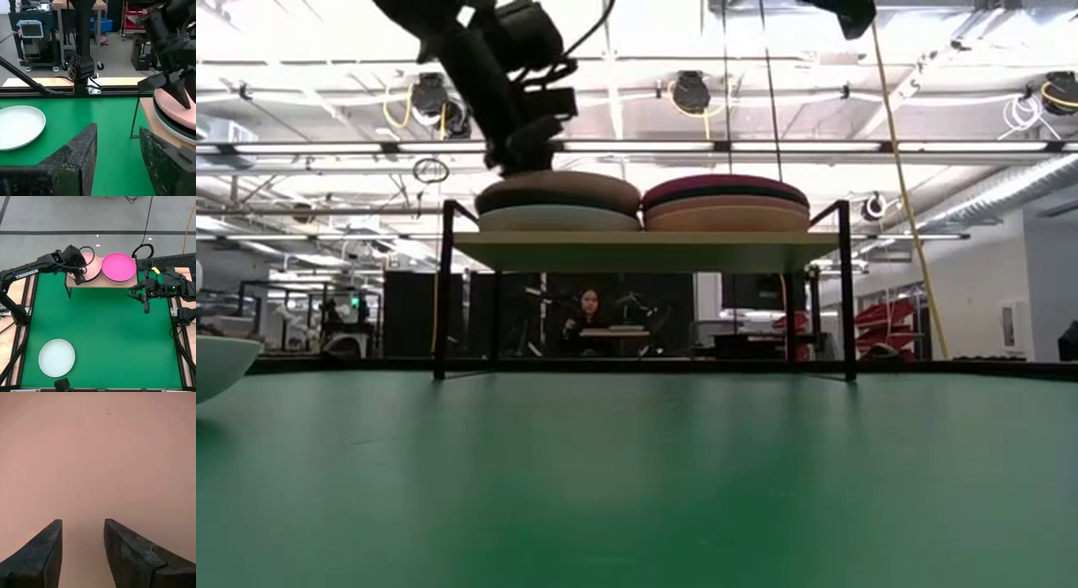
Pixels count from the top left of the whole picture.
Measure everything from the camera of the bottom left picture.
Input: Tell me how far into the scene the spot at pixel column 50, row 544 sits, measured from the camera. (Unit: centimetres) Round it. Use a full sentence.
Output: The z-distance from the camera to the spot at pixel column 50, row 544 is 7 centimetres.
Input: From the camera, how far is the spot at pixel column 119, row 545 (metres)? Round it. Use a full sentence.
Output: Looking through the camera, the spot at pixel column 119, row 545 is about 0.09 metres away.
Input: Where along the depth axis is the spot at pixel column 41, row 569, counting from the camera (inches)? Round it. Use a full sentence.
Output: From the viewpoint of this photo, the spot at pixel column 41, row 569 is 2 inches away.
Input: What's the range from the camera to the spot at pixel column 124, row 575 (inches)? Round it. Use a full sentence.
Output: The spot at pixel column 124, row 575 appears at a camera distance of 3 inches.
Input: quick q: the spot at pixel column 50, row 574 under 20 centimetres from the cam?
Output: Yes.
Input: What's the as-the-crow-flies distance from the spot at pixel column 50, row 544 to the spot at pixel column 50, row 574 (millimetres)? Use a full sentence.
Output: The spot at pixel column 50, row 544 and the spot at pixel column 50, row 574 sit about 11 millimetres from each other.
